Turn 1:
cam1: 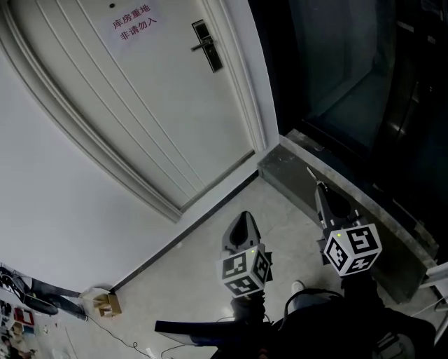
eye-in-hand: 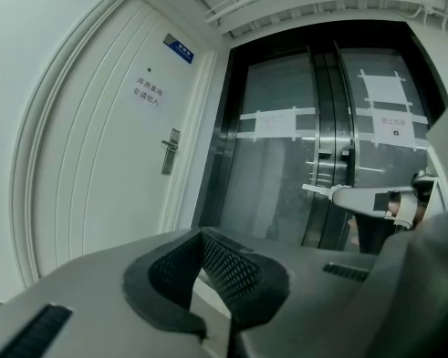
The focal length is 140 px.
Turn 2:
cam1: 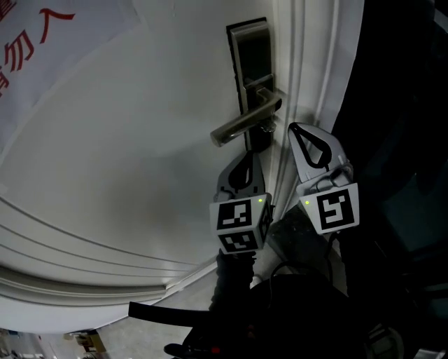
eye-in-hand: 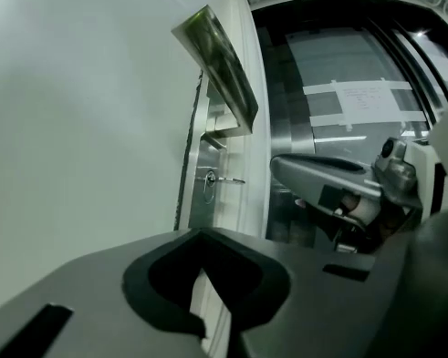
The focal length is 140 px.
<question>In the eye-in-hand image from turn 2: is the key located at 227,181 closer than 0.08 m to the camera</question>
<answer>no</answer>
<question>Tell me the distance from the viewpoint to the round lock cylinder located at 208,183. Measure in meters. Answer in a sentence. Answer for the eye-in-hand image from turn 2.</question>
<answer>The round lock cylinder located at 208,183 sits about 0.156 m away.</answer>
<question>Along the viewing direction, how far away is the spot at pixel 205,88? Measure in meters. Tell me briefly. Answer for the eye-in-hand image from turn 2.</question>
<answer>Roughly 0.150 m from the viewpoint.</answer>
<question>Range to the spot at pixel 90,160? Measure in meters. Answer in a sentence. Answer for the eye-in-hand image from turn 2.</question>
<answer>Its depth is about 0.058 m.</answer>
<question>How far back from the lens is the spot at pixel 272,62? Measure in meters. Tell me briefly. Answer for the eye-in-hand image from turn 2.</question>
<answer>Approximately 0.534 m.</answer>
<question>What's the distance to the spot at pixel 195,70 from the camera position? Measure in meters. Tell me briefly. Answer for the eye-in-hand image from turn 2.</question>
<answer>Depth: 0.142 m.</answer>
